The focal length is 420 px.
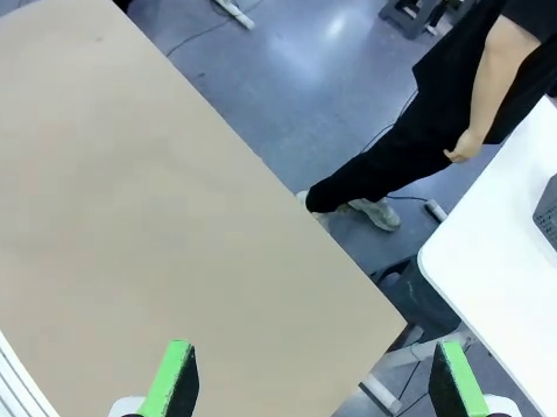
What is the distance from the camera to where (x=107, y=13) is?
0.95 m

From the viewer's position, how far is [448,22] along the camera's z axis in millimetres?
3407

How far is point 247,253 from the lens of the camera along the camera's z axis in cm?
77.1

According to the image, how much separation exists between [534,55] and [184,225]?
0.88 metres

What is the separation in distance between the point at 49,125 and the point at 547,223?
130.5 centimetres

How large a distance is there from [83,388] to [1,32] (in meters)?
0.86

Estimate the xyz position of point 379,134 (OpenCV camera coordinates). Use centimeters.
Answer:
(57.1, -42.8, 234.1)

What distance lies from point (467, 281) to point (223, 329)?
589 mm

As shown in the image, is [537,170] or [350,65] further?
[350,65]

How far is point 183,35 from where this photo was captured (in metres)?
2.24

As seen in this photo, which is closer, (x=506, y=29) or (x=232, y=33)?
(x=506, y=29)

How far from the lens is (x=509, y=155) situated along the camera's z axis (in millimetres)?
1192

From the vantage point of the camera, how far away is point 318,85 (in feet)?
7.78

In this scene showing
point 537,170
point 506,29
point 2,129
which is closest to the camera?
point 2,129

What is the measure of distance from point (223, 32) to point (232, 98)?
535mm

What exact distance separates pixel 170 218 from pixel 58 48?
522 millimetres

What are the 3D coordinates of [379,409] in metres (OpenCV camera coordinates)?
(0.430, 0.863, 1.636)

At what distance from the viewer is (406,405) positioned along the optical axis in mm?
1667

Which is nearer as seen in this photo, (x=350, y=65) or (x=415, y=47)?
(x=350, y=65)

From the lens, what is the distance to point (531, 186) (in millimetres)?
1162

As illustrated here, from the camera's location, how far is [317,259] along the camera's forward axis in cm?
81.3

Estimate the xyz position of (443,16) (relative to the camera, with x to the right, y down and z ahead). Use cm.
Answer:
(148.9, -180.0, 342.0)

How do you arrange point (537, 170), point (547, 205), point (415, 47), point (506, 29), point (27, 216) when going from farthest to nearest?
point (415, 47)
point (537, 170)
point (547, 205)
point (506, 29)
point (27, 216)
